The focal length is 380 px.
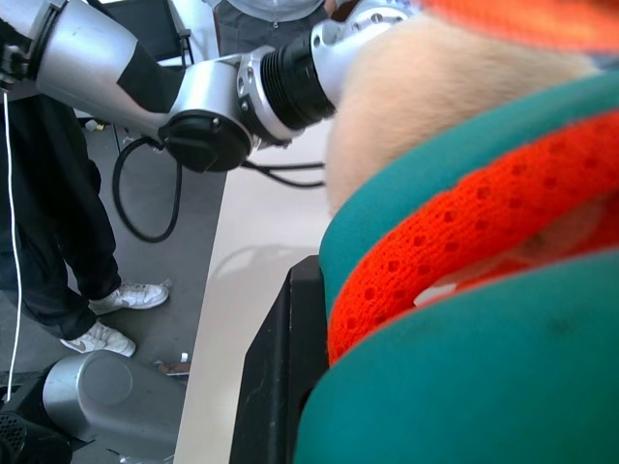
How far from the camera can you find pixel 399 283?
0.060m

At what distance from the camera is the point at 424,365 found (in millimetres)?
52

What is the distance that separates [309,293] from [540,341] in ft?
0.123

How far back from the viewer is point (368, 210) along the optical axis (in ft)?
0.211

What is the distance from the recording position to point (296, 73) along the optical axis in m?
0.242

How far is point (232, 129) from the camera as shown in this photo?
0.265m

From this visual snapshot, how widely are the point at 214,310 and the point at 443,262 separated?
30.5 cm

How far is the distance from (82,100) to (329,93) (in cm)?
16.1

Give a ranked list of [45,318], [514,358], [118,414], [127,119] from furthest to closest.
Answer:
[45,318] > [118,414] > [127,119] > [514,358]

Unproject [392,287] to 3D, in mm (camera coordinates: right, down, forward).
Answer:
(14, 9, 60)

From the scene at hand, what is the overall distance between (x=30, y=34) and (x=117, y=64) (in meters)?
0.046

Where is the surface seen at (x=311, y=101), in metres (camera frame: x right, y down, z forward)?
(0.005, -0.085, 0.249)

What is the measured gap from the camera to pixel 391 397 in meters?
0.052

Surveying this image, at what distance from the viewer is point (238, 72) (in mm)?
269

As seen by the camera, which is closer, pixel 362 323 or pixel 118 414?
pixel 362 323

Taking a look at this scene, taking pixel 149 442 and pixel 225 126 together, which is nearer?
pixel 225 126

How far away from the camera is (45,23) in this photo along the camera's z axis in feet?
0.730

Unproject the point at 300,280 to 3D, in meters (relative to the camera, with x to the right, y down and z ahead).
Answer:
(-0.001, 0.010, 0.076)

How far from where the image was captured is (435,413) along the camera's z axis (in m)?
0.049

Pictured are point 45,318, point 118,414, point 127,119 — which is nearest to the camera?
point 127,119

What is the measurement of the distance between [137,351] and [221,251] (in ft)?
3.060

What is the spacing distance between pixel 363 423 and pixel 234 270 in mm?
335

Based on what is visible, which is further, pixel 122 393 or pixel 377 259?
pixel 122 393
